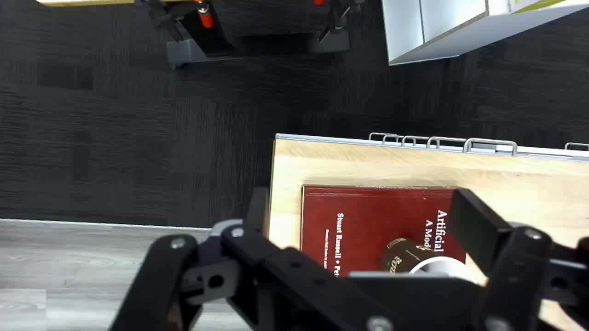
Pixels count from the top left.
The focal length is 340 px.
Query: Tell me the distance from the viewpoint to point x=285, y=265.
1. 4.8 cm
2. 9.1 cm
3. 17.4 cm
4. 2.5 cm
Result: 2.
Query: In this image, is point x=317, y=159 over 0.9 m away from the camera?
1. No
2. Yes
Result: 1.
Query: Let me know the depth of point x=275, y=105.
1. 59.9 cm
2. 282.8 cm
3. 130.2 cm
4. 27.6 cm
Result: 3.
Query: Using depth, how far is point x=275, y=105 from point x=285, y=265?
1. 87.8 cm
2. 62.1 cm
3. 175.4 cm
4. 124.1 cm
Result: 4.
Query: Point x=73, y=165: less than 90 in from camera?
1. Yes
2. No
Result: 1.
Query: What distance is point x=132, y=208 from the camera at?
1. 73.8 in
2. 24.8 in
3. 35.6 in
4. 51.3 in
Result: 4.
